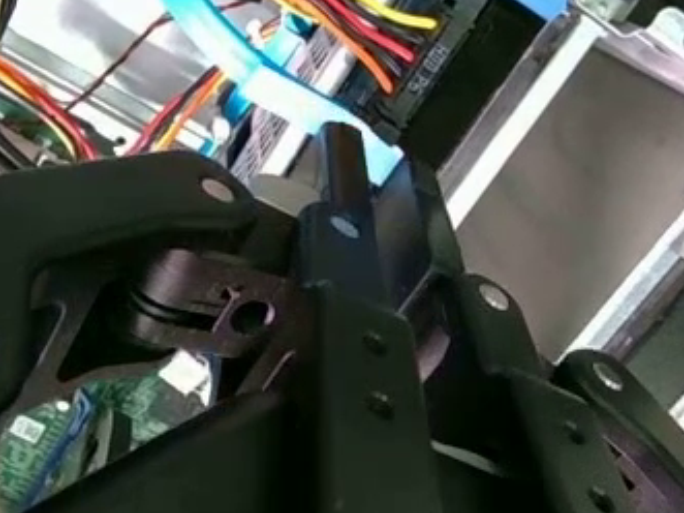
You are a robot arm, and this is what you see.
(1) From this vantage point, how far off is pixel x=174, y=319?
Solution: 11.2 centimeters.
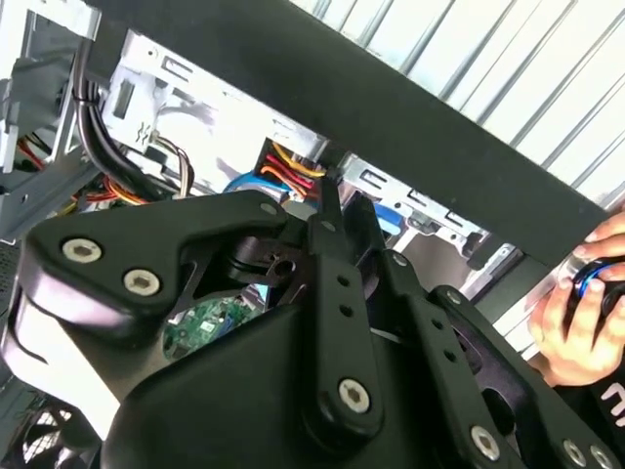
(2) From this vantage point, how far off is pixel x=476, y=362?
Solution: 10.7 centimeters.
